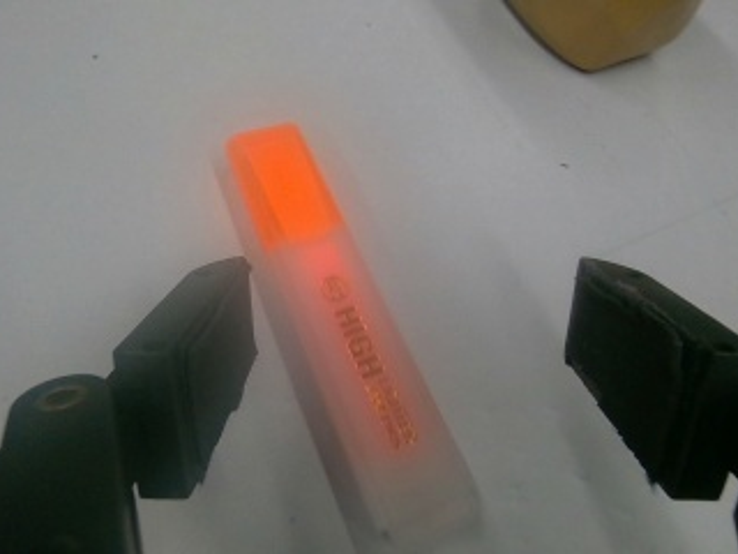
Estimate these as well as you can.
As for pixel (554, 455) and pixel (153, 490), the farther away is pixel (554, 455).
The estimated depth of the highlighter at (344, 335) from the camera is 5 inches.
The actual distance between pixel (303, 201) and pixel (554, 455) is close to 4 inches.
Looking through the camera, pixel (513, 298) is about 6 inches away.
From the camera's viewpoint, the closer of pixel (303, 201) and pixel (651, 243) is pixel (303, 201).
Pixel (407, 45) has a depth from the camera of 8 inches.
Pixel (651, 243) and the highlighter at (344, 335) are 5 inches apart.
